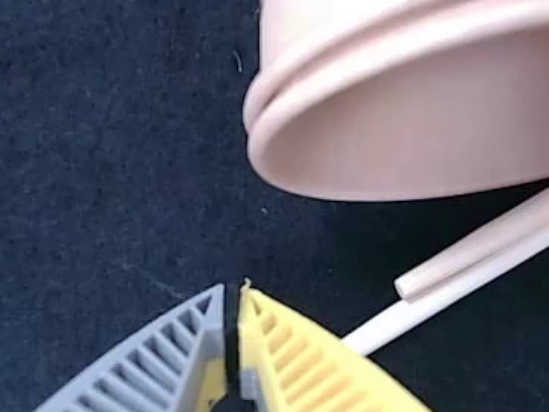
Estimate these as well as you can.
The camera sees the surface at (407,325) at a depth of 5.5 inches.
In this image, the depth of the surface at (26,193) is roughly 5.6 inches.
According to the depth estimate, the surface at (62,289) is 5.5 inches from the camera.
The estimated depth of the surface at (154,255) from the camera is 5.6 inches.
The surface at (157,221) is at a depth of 5.6 inches.
